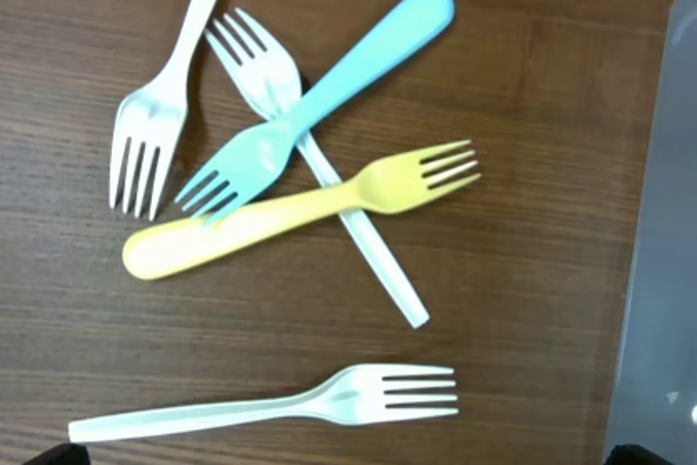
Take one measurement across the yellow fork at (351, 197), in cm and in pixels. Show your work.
Actual size ~ 16.3 cm
Opposite edges: (126, 264), (475, 161)
Apparent size = sqrt((475 - 126)**2 + (264 - 161)**2) = 364 px
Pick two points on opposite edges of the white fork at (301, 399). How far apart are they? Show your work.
Actual size ~ 16.9 cm
Opposite edges: (73, 422), (454, 385)
Apparent size = sqrt((454 - 73)**2 + (422 - 385)**2) = 383 px
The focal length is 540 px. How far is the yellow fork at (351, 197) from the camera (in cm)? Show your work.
Depth = focal length * actual size / apparent size = 540 * 16.3 / 364 = 24.2 cm
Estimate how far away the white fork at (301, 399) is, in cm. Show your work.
Depth = focal length * actual size / apparent size = 540 * 16.9 / 383 = 23.8 cm
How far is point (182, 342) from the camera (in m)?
0.238
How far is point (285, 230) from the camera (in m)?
0.237
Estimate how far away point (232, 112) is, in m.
0.244
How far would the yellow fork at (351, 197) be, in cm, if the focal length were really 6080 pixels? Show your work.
Depth = focal length * actual size / apparent size = 6080 * 16.3 / 364 = 272.3 cm
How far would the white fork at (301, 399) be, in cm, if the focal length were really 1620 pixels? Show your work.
Depth = focal length * actual size / apparent size = 1620 * 16.9 / 383 = 71.5 cm
